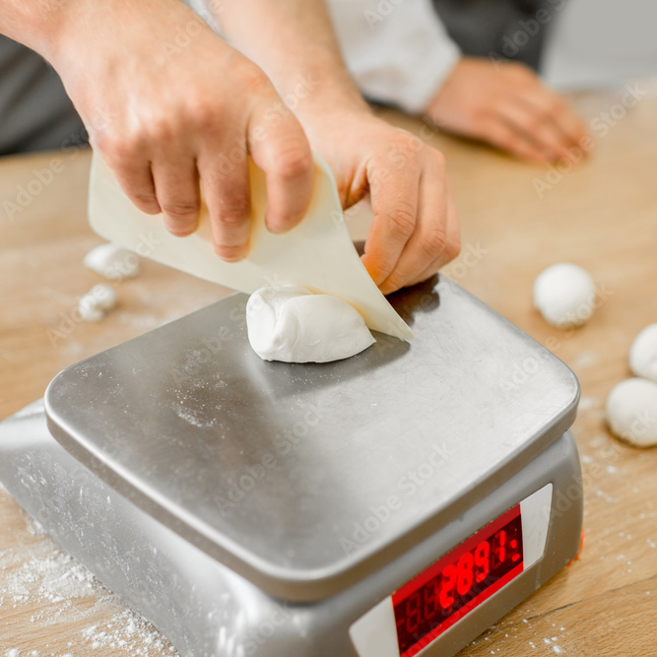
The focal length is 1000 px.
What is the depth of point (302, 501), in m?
0.417
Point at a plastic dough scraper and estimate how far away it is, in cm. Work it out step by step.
Pixel: (269, 251)
Edge pixels: (89, 207), (411, 331)
Span in the image = √((411 − 89)² + (331 − 207)²) = 345 px
Actual span ≈ 16.9 cm
Distance from the camera = focal length × actual span / span in the image = 1000 × 16.9 / 345 = 49.0 cm
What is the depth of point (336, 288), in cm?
48.6
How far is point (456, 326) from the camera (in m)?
0.505
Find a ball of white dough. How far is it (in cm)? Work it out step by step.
Pixel: (303, 326)
Edge pixels: (247, 317), (373, 337)
Span in the image = √((373 − 247)² + (337 − 317)²) = 128 px
Actual span ≈ 6.1 cm
Distance from the camera = focal length × actual span / span in the image = 1000 × 6.1 / 128 = 47.7 cm
